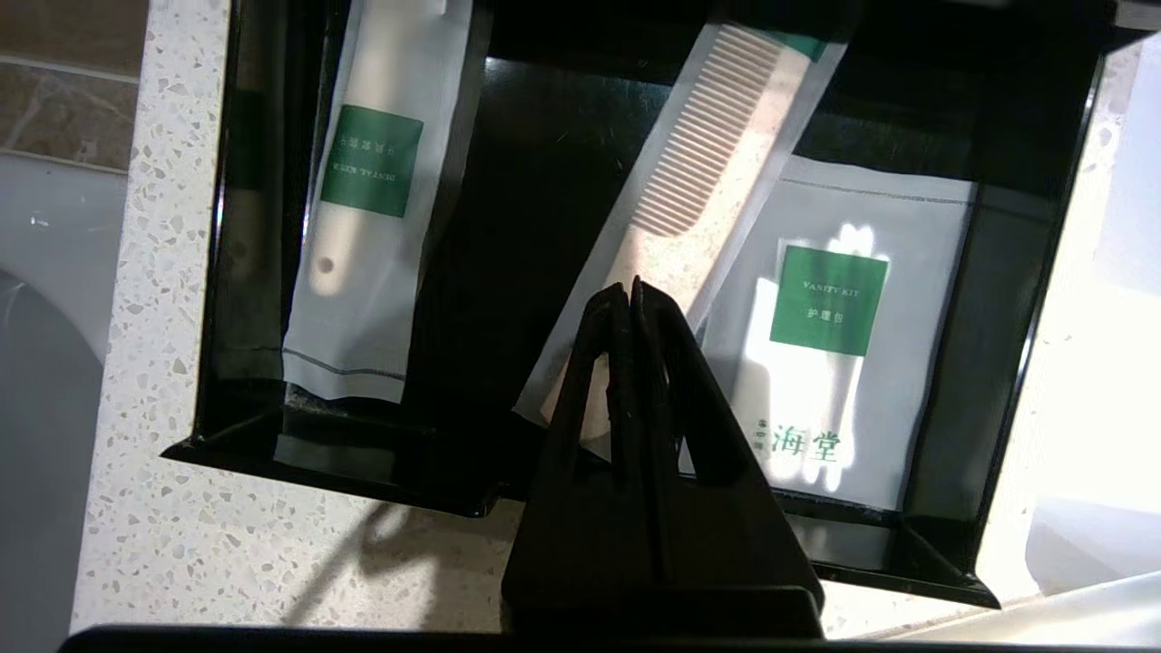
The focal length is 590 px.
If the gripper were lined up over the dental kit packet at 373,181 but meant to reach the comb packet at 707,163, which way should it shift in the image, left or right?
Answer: Right
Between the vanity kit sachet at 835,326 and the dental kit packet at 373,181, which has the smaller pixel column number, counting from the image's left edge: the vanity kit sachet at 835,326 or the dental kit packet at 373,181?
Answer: The dental kit packet
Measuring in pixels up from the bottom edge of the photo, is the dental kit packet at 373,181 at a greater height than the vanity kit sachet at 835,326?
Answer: Yes
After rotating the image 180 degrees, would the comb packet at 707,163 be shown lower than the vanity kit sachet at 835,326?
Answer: Yes
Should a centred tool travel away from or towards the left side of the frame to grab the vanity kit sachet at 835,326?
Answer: Away from
